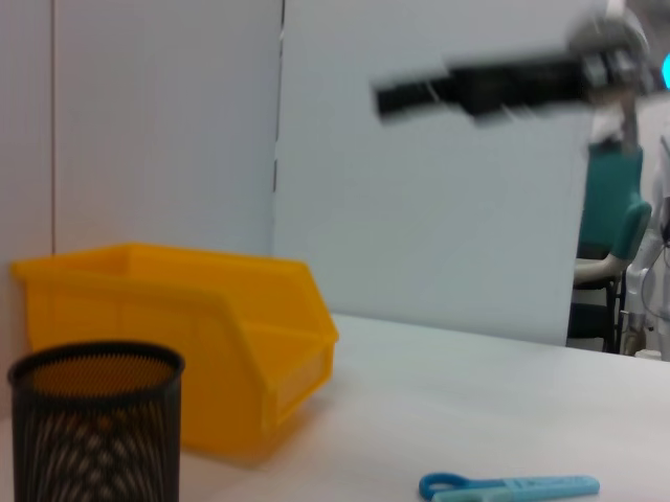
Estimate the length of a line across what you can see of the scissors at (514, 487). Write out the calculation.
Real span: about 12.2 cm
Opposite edges: (419, 487), (599, 487)
Span in pixels = 599 - 419 = 180 px
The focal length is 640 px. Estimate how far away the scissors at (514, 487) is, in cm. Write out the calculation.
Depth = focal length * real span / span in pixels = 640 * 12.2 / 180 = 43.4 cm
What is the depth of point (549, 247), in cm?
78.4
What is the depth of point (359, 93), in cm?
83.1
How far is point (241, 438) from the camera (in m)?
0.437
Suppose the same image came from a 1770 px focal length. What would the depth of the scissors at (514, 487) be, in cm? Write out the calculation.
Depth = focal length * real span / span in pixels = 1770 * 12.2 / 180 = 120.0 cm
